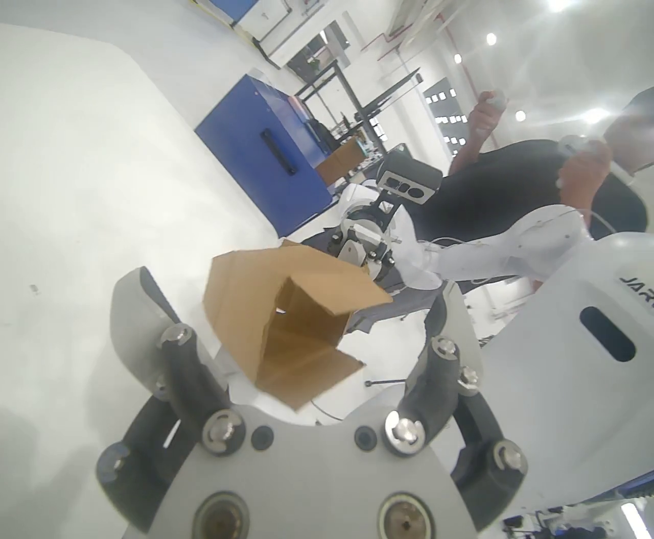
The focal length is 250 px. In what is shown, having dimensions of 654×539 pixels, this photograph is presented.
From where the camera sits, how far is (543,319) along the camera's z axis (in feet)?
1.009

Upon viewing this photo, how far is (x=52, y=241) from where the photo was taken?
260 mm

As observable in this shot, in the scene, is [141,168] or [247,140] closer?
[141,168]

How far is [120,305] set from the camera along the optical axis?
0.080m

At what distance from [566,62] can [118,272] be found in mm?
5923

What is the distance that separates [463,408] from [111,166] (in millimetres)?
520

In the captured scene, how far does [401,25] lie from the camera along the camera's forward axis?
566.0cm

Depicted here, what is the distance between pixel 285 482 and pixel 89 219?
1.330 ft

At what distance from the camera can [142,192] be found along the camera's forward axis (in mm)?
400

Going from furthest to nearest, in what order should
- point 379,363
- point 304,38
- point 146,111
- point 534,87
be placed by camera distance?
point 304,38, point 534,87, point 379,363, point 146,111

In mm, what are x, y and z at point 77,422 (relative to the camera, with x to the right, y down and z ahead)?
(-225, 143, 209)

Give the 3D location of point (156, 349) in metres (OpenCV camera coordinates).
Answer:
(-0.052, 0.026, 0.077)

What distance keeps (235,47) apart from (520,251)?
18.353 ft

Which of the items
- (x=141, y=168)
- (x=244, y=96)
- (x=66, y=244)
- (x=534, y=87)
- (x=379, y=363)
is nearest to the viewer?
(x=66, y=244)

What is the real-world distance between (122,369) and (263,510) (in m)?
0.304

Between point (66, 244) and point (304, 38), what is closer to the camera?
point (66, 244)

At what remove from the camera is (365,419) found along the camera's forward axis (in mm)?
64

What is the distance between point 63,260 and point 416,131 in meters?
6.261

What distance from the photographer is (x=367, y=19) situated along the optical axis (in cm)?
536.3

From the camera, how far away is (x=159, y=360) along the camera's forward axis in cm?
7.5

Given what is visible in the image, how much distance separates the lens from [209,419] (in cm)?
6.1

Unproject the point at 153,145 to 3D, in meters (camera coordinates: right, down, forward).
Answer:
(-0.330, -0.247, 0.472)

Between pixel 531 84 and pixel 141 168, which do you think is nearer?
pixel 141 168
